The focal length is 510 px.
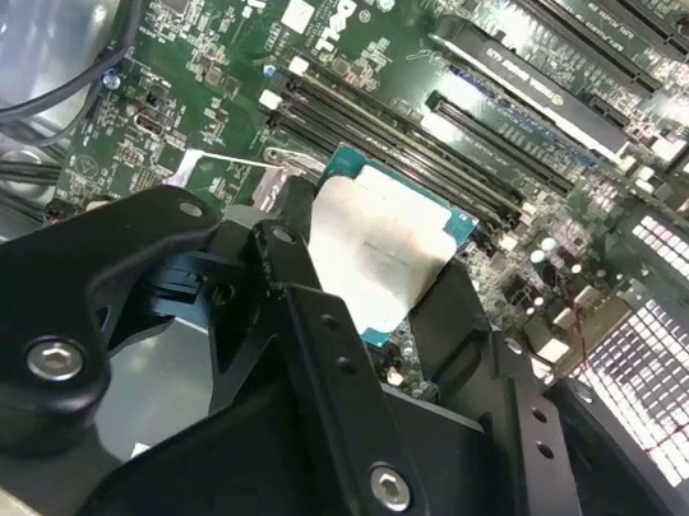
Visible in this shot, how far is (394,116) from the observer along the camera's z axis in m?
0.265

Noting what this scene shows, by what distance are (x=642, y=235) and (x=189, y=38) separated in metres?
0.258

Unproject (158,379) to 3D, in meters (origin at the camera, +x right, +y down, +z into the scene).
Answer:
(-0.101, 0.066, 0.271)

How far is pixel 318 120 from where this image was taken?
264mm

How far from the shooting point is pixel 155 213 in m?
0.097

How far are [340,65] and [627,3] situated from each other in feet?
0.449

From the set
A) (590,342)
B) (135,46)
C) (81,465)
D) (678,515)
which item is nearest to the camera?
(81,465)

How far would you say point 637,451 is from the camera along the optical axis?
10.1 cm

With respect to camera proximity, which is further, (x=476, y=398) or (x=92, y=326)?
(x=476, y=398)

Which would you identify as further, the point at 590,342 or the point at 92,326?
the point at 590,342

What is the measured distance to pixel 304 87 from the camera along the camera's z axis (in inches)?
9.98

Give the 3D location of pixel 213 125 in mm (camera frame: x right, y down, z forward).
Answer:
(-69, -70, 267)

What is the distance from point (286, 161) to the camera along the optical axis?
10.70 inches

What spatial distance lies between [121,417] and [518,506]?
0.218 m

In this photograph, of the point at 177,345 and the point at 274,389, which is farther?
the point at 177,345

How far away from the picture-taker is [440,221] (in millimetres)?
141

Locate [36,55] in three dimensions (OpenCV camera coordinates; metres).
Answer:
(-0.162, -0.106, 0.262)

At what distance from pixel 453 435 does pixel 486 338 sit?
1.51 inches

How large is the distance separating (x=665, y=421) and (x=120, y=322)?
0.804 ft

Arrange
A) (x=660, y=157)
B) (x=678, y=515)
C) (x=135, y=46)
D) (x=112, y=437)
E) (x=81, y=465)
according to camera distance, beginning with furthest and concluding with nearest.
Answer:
1. (x=660, y=157)
2. (x=135, y=46)
3. (x=112, y=437)
4. (x=678, y=515)
5. (x=81, y=465)

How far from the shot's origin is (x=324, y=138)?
26.9 centimetres

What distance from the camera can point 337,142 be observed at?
270 millimetres

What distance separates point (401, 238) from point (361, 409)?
77 millimetres
